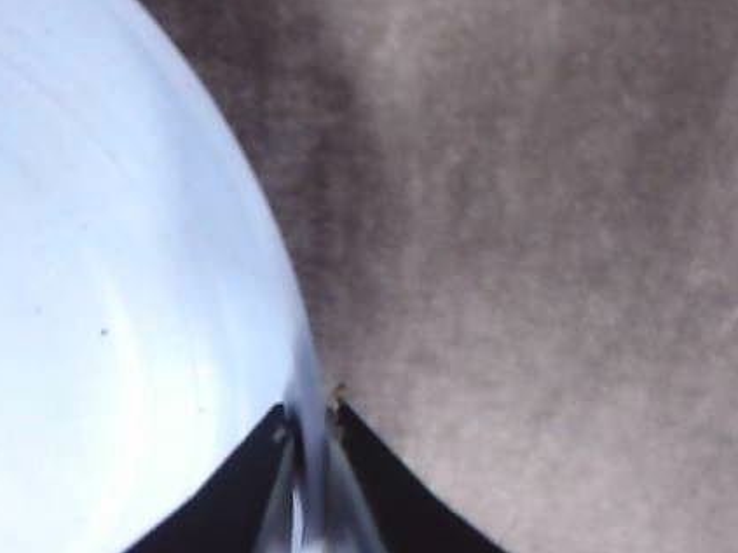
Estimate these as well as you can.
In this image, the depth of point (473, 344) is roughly 5.3 inches.
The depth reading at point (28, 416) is 5.9 inches.
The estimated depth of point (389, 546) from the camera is 3.4 inches.
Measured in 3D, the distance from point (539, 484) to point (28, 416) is 3.8 inches.
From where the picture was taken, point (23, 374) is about 5.7 inches away.
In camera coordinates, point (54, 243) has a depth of 5.4 inches.
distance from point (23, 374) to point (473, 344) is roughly 3.3 inches
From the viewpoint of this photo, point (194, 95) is 4.9 inches away.
